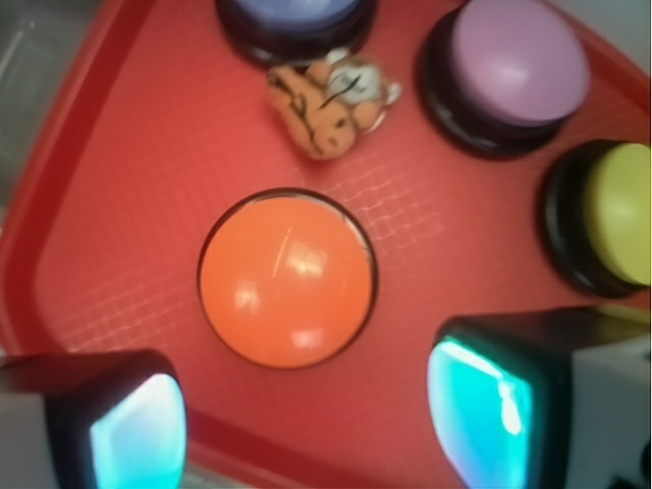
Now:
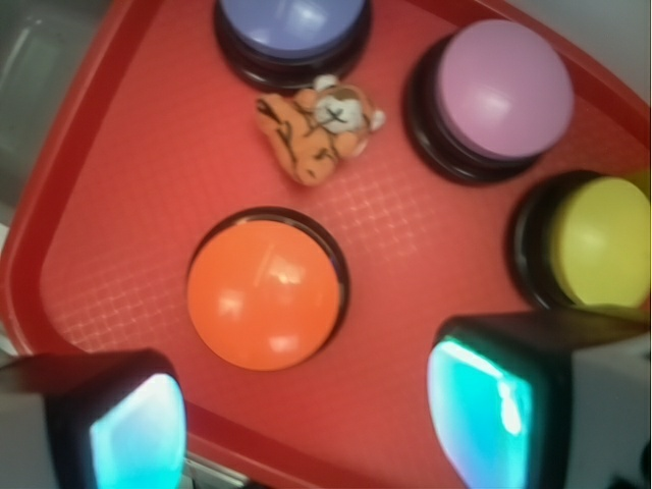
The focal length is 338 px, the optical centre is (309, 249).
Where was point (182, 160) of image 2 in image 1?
[188, 146]
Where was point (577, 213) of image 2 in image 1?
[608, 178]
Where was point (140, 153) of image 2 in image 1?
[142, 141]
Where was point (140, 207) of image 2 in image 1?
[143, 198]
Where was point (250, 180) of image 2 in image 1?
[261, 164]
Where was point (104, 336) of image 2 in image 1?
[105, 341]
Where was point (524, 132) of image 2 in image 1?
[547, 97]
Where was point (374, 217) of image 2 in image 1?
[396, 196]
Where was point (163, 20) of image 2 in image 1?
[164, 7]
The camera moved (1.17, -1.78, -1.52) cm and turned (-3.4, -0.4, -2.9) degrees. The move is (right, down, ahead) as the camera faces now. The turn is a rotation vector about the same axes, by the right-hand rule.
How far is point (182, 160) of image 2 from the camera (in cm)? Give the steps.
Same point in image 1: (188, 146)
Lens distortion: small
With the camera's turn undone = (188, 146) rotated by (3.4, 0.4, 2.9) degrees = (194, 118)
Parallax in y = 118 − 160 = -42 px
Pixels from centre = 118 − 249 = -131 px
Depth = (focal length × move down − pixels from centre × move ahead) ÷ parallax = (338 × (-1.78) − (-131) × (-1.52)) ÷ (-42) = (-601.64 − 199.12) ÷ (-42) = -800.76 ÷ (-42) = 19.1 cm
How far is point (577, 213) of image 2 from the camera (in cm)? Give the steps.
Same point in image 1: (608, 178)
Lens distortion: too large to triangulate
Depth by eye ≈ 16.5 cm
